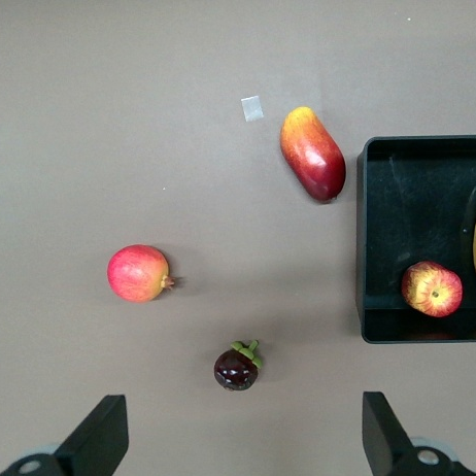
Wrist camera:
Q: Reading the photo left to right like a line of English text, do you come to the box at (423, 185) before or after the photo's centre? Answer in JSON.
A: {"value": "after"}
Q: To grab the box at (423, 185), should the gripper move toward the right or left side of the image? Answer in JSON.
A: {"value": "right"}
